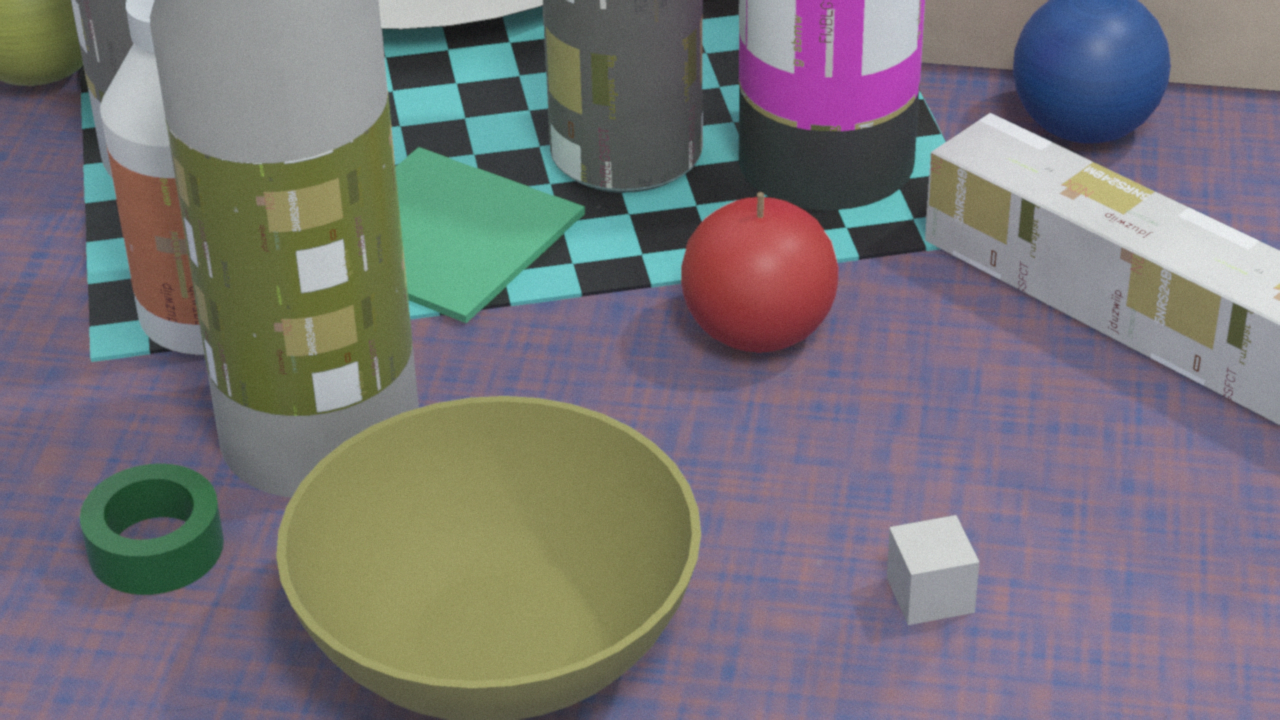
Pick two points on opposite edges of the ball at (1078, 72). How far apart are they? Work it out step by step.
Physical span: about 6.5 cm
Edge pixels: (1013, 72), (1169, 72)
Span in the image = 1169 - 1013 = 156 px
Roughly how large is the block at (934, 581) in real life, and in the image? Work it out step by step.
Physical span: about 3.4 cm
Edge pixels: (924, 521), (941, 618)
Span in the image = sqrt((941 - 924)^2 + (618 - 521)^2) = 98 px
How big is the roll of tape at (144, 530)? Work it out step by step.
Physical span: about 4.7 cm
Edge pixels: (84, 541), (219, 517)
Span in the image = sqrt((219 - 84)^2 + (541 - 517)^2) = 137 px
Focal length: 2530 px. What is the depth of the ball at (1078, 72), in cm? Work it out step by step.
Depth = focal length * physical span / span in the image = 2530 * 6.5 / 156 = 105.4 cm
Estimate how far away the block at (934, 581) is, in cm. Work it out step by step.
Depth = focal length * physical span / span in the image = 2530 * 3.4 / 98 = 87.8 cm
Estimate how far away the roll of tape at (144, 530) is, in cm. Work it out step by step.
Depth = focal length * physical span / span in the image = 2530 * 4.7 / 137 = 86.8 cm
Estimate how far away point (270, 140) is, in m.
0.830
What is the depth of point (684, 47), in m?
1.036
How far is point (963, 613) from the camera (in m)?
0.877
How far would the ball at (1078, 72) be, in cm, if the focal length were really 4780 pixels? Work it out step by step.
Depth = focal length * physical span / span in the image = 4780 * 6.5 / 156 = 199.2 cm
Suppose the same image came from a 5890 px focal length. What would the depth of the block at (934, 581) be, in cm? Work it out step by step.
Depth = focal length * physical span / span in the image = 5890 * 3.4 / 98 = 204.3 cm
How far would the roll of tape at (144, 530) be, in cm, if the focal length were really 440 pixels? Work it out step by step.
Depth = focal length * physical span / span in the image = 440 * 4.7 / 137 = 15.1 cm
